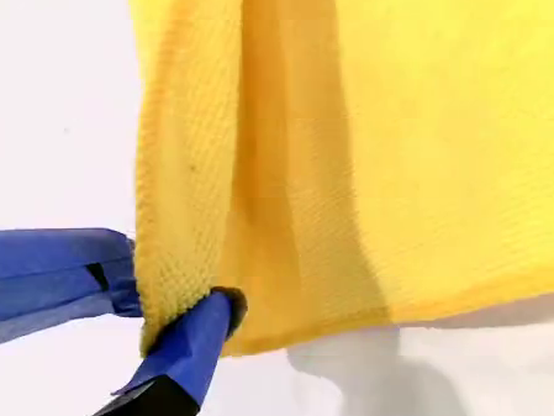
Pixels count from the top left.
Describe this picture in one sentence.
A gripper with blue-covered fingers is holding the folded edge of a yellow cloth over a white surface.
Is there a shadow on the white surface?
Yes, there is a shadow on the white surface.
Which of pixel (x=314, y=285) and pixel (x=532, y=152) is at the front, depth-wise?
pixel (x=532, y=152)
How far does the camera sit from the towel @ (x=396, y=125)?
about 16.7 centimeters
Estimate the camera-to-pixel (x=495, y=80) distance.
about 14.8 centimeters
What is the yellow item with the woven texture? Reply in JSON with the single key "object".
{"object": "cloth"}
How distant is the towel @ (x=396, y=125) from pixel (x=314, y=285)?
about 5.7 centimeters
